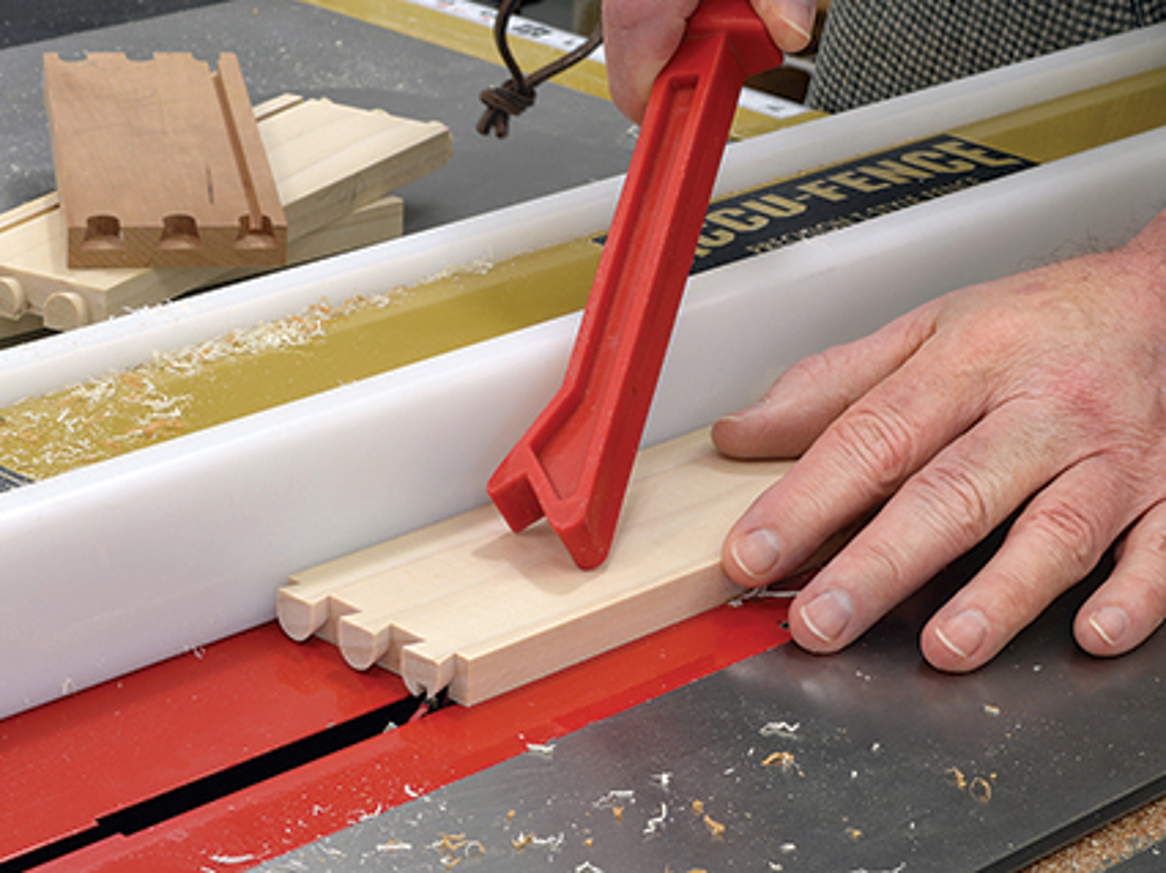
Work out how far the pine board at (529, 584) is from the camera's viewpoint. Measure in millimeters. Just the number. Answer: 610
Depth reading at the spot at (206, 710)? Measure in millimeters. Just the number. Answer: 588
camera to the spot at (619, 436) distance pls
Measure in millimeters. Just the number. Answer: 617
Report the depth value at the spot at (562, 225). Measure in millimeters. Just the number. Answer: 740
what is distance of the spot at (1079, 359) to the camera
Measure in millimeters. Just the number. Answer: 654
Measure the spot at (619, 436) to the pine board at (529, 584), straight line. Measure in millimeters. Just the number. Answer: 49
